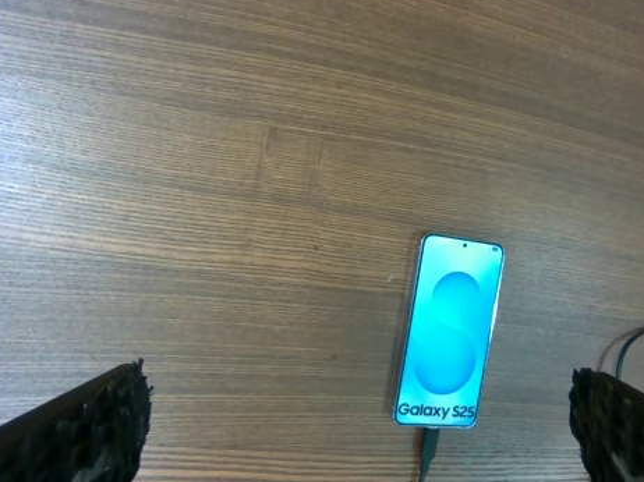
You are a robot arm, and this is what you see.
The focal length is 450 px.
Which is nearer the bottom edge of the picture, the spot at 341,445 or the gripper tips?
the spot at 341,445
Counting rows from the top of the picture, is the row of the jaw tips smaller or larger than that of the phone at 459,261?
larger
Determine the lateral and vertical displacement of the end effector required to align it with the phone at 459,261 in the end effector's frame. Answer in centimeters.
right: 6.9 cm; down: 9.8 cm
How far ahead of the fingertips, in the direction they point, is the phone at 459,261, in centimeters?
22.8 cm
